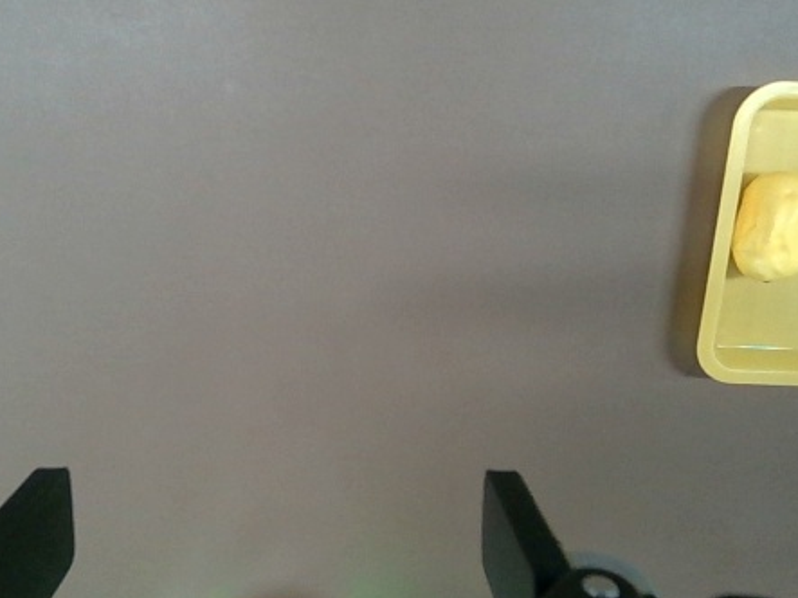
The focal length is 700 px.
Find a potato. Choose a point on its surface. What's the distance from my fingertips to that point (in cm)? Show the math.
Where the fingertips would meet: at (278, 516), depth ≈ 16.4 cm
Potato: at (777, 224), depth ≈ 55.0 cm
Ahead = object depth - fingertip depth = 55.0 - 16.4 = 38.6 cm
Right of the fingertips ≈ 37.2 cm
Down from the fingertips ≈ -8.5 cm
Total distance = √(ahead² + right² + down²) = √(38.6² + 37.2² + (-8.5)²) = 54.3 cm
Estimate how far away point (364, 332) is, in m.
0.632
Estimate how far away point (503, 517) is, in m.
0.132
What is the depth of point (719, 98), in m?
0.575
